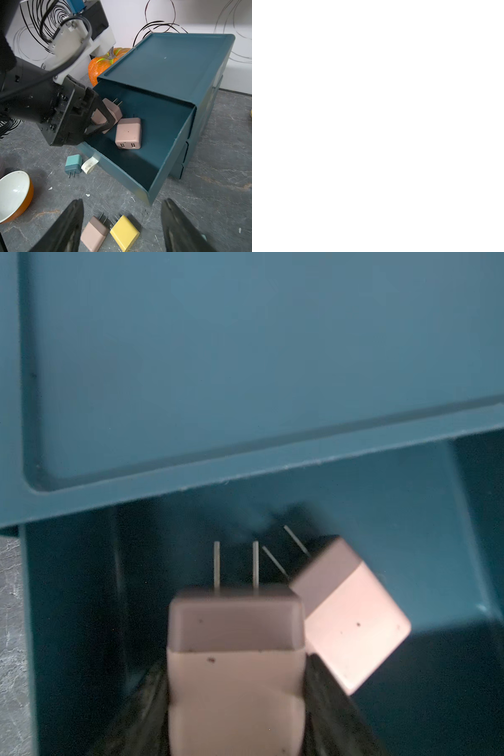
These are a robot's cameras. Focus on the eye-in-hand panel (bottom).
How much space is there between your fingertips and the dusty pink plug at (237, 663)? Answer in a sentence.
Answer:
Distance from the claw tips to the dusty pink plug at (237, 663) is estimated at 2.1 centimeters.
